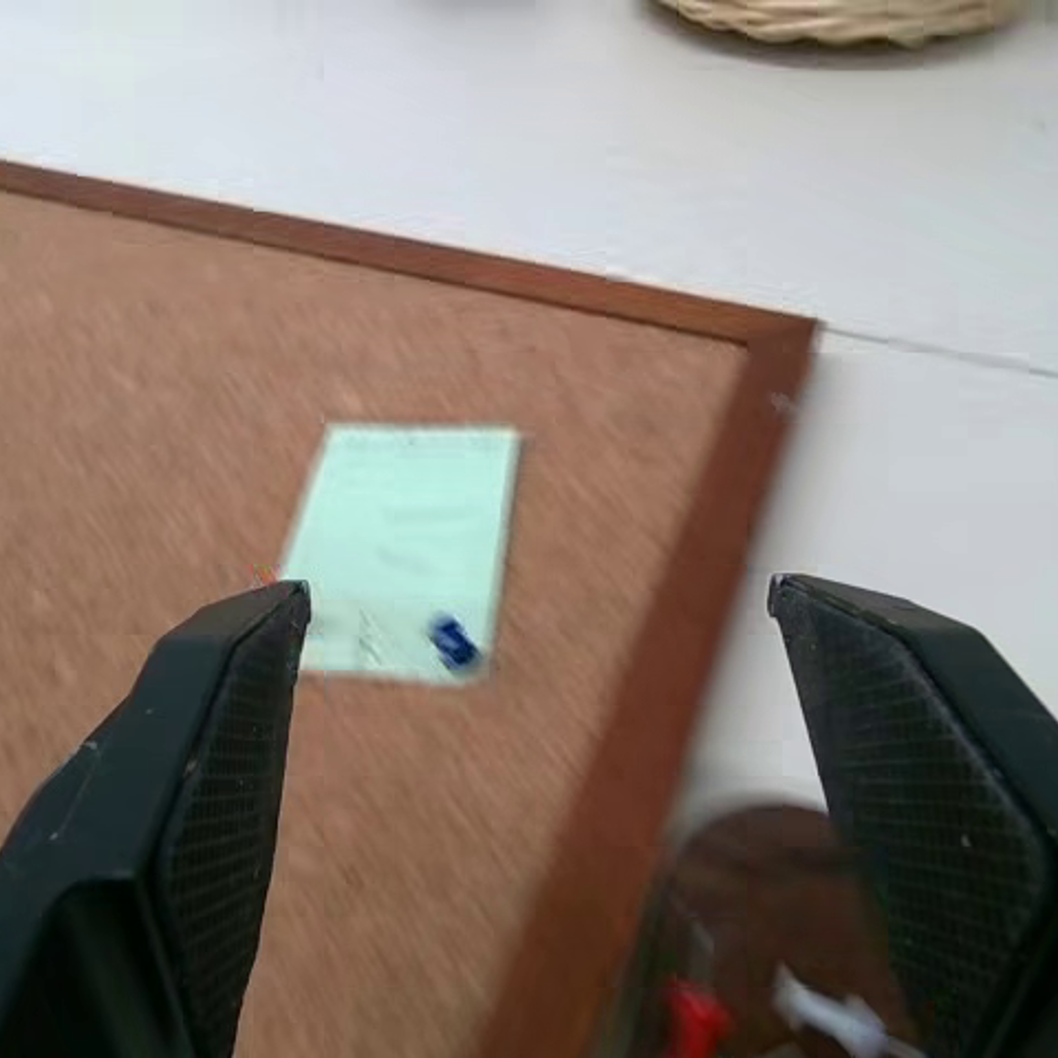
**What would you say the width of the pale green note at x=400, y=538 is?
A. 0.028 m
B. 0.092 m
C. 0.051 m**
C

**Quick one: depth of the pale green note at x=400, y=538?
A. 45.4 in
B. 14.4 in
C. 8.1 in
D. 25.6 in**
C

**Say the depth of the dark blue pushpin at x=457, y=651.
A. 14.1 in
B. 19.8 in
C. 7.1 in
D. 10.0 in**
C

